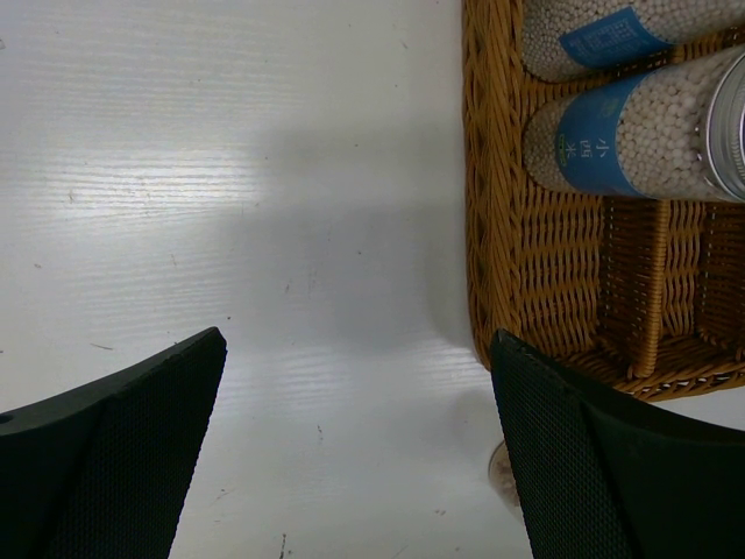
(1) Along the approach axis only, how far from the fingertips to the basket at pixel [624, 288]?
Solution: About 10.9 centimeters.
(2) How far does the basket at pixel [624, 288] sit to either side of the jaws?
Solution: 17.3 centimeters to the right.
